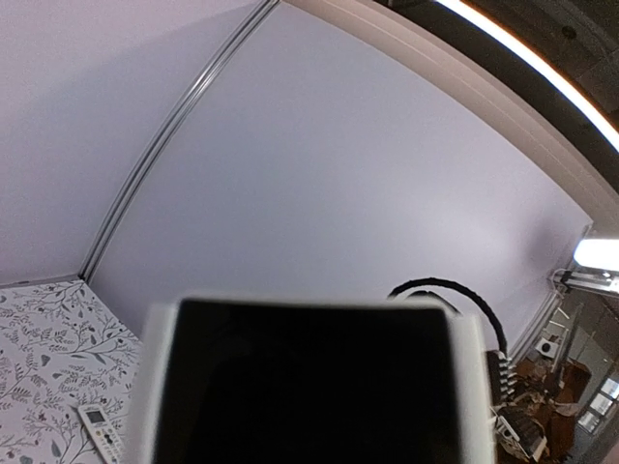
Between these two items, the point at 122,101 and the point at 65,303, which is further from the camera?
the point at 65,303

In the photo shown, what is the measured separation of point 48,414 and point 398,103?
932 mm

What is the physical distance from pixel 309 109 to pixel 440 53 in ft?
6.084

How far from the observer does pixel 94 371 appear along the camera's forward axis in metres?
0.512

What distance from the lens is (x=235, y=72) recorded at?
0.762m

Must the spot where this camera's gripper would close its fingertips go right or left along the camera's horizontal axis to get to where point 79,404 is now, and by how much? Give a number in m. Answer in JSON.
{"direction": "left", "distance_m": 0.394}

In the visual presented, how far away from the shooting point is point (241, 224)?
2.457 ft

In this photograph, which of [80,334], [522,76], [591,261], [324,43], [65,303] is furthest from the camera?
[522,76]

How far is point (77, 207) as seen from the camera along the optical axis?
24.90 inches

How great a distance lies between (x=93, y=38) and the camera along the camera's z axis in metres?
0.411

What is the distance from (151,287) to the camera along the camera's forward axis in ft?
2.528

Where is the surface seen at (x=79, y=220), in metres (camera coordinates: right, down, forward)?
(-0.542, -0.017, 0.660)

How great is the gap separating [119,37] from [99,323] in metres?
0.615

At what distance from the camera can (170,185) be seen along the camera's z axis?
0.772 m

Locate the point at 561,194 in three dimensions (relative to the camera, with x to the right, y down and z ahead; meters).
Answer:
(0.646, -0.084, 0.665)

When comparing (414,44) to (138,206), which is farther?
(414,44)

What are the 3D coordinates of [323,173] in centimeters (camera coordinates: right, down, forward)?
(3.7, -12.2, 73.2)

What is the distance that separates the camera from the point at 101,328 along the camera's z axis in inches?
25.15

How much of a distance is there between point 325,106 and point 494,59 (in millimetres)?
2065

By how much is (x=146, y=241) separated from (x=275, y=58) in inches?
22.27

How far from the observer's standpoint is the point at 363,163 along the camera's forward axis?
0.724 meters

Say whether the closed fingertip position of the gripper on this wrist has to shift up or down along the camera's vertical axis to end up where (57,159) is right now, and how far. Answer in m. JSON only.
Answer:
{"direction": "up", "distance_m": 0.183}

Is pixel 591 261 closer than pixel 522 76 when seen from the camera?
Yes

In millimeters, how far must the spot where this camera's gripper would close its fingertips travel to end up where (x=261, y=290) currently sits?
661

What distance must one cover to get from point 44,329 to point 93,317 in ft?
0.505

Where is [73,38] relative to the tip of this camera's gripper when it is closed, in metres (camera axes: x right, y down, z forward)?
(-0.375, -0.357, 0.283)

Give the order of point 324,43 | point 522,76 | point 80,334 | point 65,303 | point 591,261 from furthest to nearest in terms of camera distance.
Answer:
point 522,76 > point 324,43 > point 65,303 > point 80,334 > point 591,261
